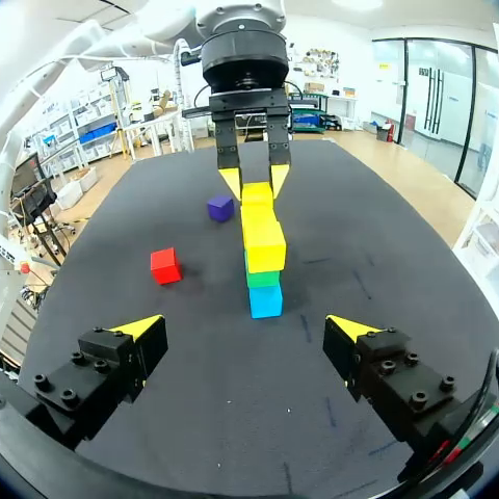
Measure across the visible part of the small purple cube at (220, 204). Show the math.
Physical size ~ 4.1 cm
Opposite edges: (220, 195), (220, 221)
Apparent size = 221 - 195 = 26 px
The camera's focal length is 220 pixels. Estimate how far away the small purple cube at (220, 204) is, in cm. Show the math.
Distance = focal length * physical size / apparent size = 220 * 4.1 / 26 = 34.7 cm
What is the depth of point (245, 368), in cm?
17.6
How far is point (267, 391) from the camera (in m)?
0.158
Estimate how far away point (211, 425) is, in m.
0.133
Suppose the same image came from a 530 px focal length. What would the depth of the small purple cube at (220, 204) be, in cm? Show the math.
Distance = focal length * physical size / apparent size = 530 * 4.1 / 26 = 83.6 cm
